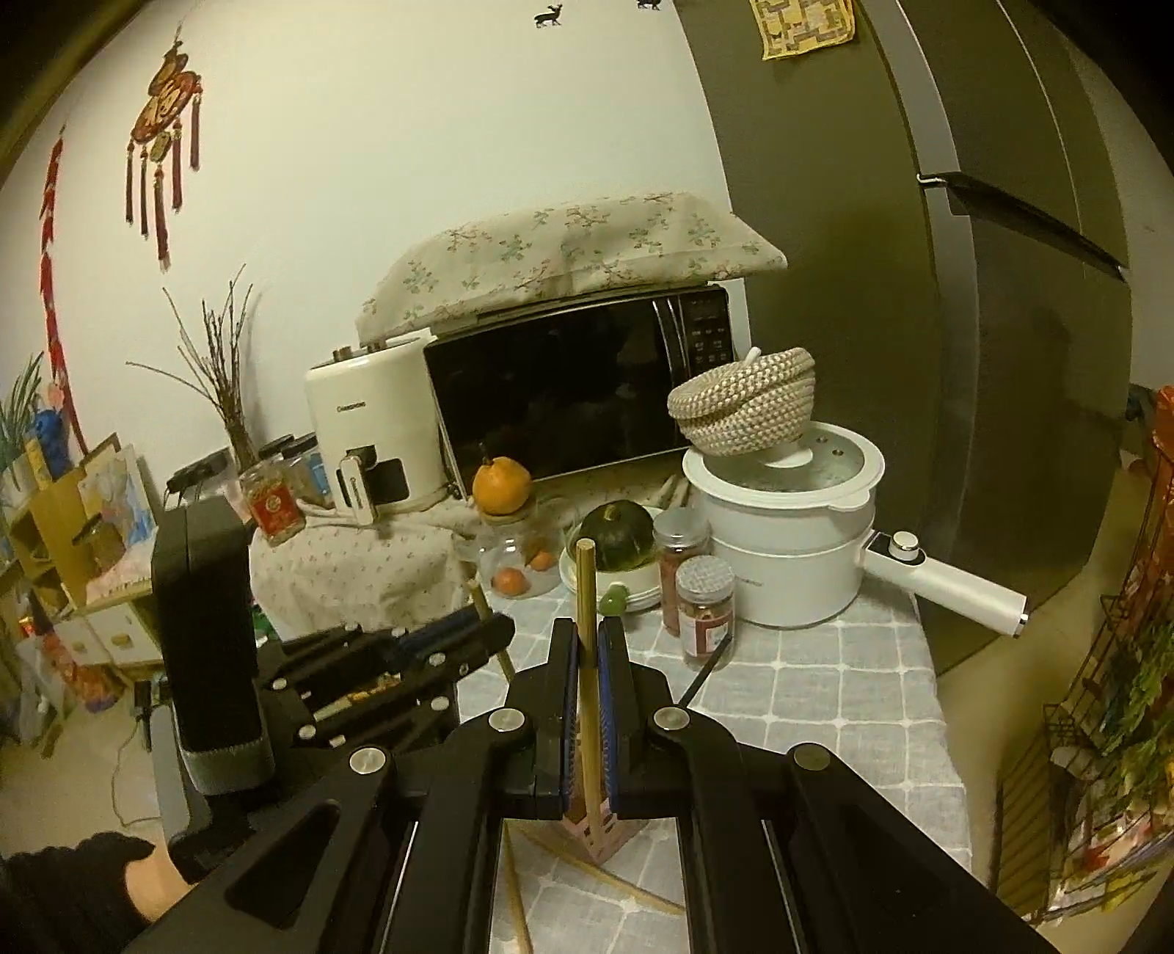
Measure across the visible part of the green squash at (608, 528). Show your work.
Real span ≈ 8.7 cm
Endpoints: (607, 503), (612, 572)
Span in pixels = √((612 - 607)² + (572 - 503)²) = 69 px
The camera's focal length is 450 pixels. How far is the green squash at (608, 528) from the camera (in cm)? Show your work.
Distance = focal length × real span / span in pixels = 450 × 8.7 / 69 = 56.7 cm
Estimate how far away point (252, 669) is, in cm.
8.7
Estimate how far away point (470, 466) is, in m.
0.65
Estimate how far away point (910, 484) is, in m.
0.51
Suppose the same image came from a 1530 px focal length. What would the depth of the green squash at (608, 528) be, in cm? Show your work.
Distance = focal length × real span / span in pixels = 1530 × 8.7 / 69 = 192.9 cm
